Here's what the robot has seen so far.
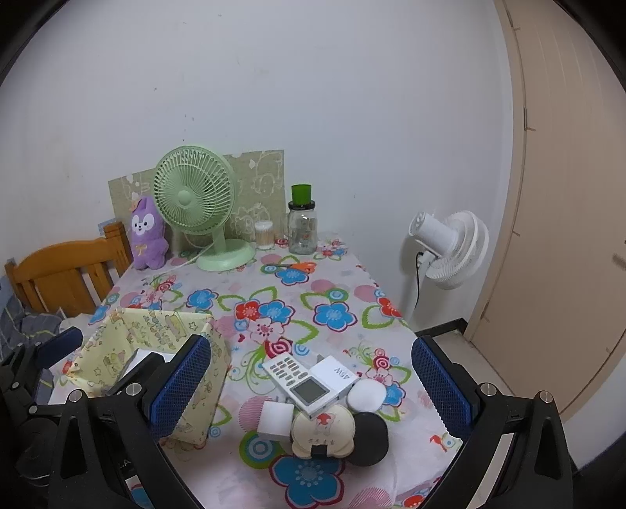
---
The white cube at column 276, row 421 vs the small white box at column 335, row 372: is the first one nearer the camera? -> yes
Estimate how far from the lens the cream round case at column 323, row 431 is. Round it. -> It's roughly 23 cm from the lens.
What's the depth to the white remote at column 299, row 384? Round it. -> The depth is 28 cm.
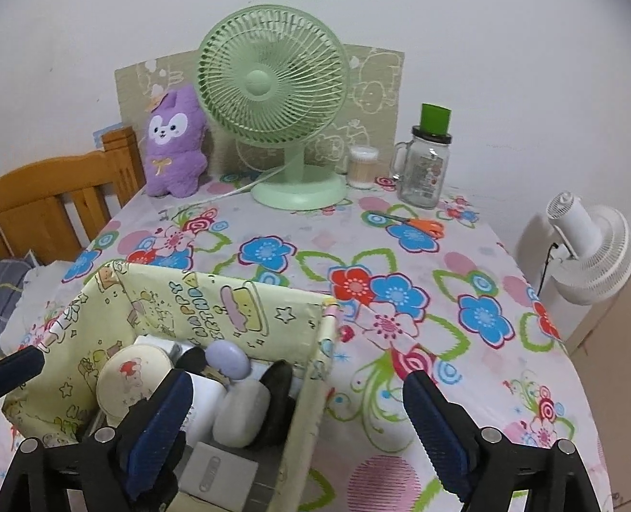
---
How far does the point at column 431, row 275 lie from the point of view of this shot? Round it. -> Close to 36 cm.
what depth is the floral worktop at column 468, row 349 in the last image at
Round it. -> Looks like 27 cm.
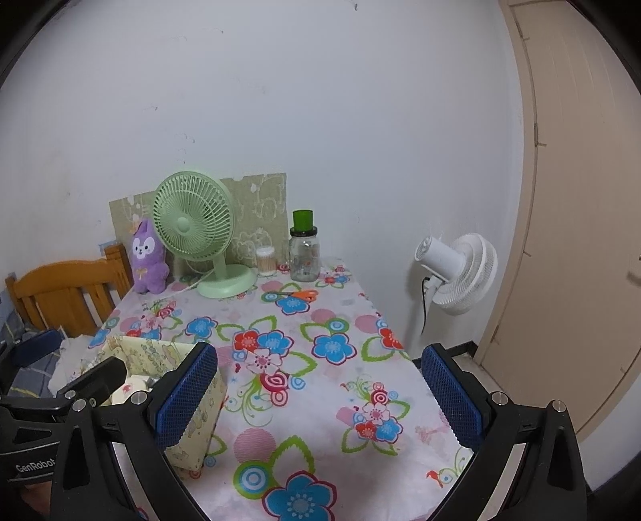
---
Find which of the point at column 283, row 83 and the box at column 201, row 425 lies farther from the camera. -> My answer is the point at column 283, row 83.
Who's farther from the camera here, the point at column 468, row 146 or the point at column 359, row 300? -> It's the point at column 468, row 146.
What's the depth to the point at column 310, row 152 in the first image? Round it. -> The camera is 67 cm from the point at column 310, row 152 in the first image.
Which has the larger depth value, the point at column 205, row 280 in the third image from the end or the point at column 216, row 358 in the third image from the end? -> I'd go with the point at column 205, row 280 in the third image from the end.
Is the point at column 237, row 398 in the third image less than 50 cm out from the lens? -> yes
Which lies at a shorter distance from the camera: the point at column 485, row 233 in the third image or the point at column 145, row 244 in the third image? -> The point at column 145, row 244 in the third image is nearer the lens.
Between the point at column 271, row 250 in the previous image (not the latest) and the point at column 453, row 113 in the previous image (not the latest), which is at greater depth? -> The point at column 453, row 113 in the previous image (not the latest) is further away.
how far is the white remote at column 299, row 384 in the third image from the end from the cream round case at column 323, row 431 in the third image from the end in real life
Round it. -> Straight line: 7 cm.
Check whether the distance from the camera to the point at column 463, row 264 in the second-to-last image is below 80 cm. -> yes
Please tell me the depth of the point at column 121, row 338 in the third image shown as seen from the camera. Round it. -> I'd estimate 30 cm.
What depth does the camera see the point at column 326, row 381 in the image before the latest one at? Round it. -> That's 14 cm.
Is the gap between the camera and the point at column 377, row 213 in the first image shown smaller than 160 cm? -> yes
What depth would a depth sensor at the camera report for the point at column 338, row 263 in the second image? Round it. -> It's roughly 37 cm from the lens.
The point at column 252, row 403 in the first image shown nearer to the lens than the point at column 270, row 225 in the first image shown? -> yes
